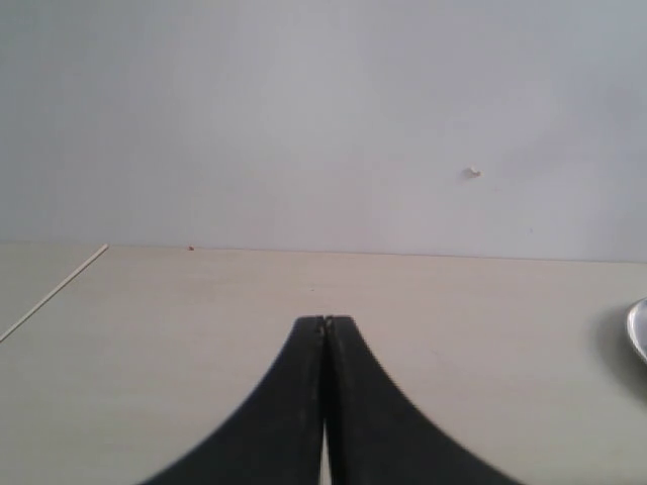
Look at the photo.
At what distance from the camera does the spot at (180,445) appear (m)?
0.391 m.
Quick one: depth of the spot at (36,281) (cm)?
63.9 cm.
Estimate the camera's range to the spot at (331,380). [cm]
9.3 cm.
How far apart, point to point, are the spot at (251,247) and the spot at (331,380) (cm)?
63.1 cm.
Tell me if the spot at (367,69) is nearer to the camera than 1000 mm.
Yes.
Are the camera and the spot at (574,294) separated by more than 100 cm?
No.
